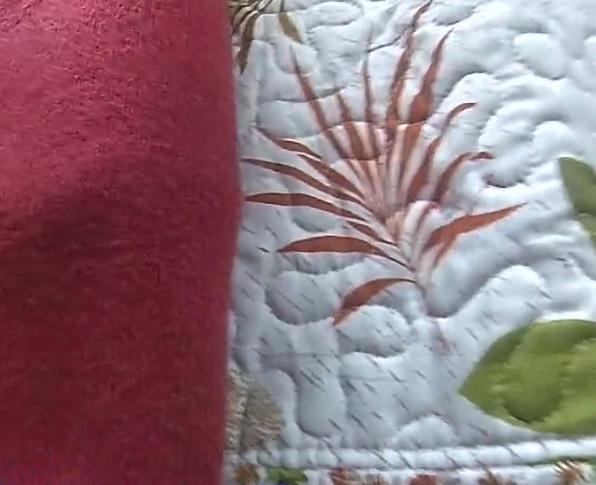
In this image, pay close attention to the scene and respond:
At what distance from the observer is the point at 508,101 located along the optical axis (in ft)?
0.52

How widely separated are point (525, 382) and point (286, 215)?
0.296 ft

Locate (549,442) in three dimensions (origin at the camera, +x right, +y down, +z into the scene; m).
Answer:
(0.069, 0.046, 0.125)

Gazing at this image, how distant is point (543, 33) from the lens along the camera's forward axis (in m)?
0.16

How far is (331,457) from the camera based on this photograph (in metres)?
0.15

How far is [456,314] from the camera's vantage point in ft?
0.49

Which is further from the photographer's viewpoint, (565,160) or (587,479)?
(565,160)

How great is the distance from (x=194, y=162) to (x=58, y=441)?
0.261ft

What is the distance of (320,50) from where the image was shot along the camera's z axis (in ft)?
0.66

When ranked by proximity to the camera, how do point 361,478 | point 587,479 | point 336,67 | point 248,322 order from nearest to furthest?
point 587,479 → point 361,478 → point 248,322 → point 336,67

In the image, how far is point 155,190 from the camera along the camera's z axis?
130 millimetres

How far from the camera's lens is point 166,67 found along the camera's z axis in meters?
0.14

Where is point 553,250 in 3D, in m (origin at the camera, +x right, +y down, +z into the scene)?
(0.072, -0.001, 0.140)

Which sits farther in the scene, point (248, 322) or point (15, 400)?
point (248, 322)

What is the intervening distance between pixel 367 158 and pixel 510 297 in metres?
0.06

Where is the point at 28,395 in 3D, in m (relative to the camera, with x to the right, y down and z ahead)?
(-0.069, 0.039, 0.125)

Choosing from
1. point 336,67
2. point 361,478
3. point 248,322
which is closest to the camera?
point 361,478

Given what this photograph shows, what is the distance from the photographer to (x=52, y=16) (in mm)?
159

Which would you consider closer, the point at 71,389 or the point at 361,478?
the point at 71,389

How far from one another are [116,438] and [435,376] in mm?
87

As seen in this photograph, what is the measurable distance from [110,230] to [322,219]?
0.07 m

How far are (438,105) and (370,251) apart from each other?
0.178ft

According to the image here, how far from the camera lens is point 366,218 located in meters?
0.17
